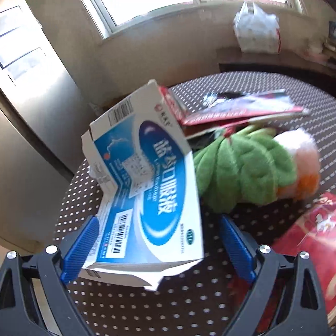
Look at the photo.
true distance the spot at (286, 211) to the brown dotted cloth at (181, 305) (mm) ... 118
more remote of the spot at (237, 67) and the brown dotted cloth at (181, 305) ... spot at (237, 67)
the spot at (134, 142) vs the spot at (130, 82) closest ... spot at (134, 142)
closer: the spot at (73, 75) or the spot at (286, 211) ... spot at (286, 211)
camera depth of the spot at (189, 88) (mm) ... 301
